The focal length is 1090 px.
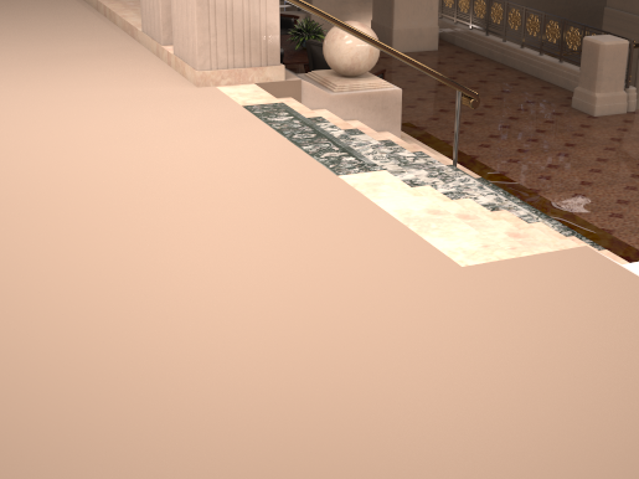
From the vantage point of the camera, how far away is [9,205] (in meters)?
6.26

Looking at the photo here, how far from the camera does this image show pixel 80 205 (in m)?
6.27

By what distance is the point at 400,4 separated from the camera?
14.7 m

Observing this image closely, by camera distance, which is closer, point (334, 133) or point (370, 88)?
point (334, 133)

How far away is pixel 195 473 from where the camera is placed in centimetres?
376

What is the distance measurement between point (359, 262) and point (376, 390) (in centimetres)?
131

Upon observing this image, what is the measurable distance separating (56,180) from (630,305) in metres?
3.50

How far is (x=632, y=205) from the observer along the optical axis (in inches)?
363

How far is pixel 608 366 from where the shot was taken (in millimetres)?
4455

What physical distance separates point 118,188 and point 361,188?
4.69ft

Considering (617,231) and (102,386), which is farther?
(617,231)

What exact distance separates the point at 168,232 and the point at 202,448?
7.08 feet

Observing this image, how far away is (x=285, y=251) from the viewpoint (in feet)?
18.5

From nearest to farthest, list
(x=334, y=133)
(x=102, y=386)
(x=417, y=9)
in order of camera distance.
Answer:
(x=102, y=386) → (x=334, y=133) → (x=417, y=9)

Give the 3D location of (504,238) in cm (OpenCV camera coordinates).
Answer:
(106, 0, 620)

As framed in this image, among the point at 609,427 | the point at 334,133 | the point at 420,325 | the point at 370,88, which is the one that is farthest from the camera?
the point at 370,88

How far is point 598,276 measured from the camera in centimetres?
534

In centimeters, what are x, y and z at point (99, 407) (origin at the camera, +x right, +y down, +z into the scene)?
(-82, 63, 418)

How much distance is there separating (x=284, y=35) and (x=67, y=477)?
10465mm

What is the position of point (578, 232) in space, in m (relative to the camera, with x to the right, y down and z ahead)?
(2.07, -0.06, 8.61)

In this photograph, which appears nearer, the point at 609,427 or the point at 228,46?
the point at 609,427

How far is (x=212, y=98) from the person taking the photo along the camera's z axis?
8.54 metres

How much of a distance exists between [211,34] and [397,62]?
5906 mm
